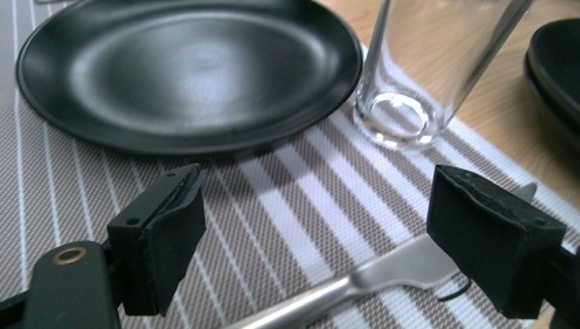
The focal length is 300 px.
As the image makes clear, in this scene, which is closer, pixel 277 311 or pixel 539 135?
pixel 277 311

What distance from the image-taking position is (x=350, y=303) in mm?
123

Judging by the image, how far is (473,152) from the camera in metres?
0.185

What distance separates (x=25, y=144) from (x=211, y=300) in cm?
14.0

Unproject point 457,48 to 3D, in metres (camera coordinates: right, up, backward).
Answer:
(0.076, 0.052, -0.133)

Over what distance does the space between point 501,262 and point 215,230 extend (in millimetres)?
111

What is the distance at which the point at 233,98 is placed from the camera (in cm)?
19.6

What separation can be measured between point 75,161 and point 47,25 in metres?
0.103

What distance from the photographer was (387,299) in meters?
0.125

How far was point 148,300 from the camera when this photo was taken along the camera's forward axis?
66 millimetres

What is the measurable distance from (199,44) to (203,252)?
169 millimetres

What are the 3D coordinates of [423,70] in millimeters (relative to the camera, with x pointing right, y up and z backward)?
(65, 46, -144)

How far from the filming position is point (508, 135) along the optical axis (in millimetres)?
199

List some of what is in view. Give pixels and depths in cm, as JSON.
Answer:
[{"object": "knife", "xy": [383, 270], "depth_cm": 13.3}]

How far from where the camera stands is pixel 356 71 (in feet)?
0.601

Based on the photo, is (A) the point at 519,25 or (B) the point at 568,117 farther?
(A) the point at 519,25

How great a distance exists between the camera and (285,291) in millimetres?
125

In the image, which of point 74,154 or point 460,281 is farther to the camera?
point 74,154
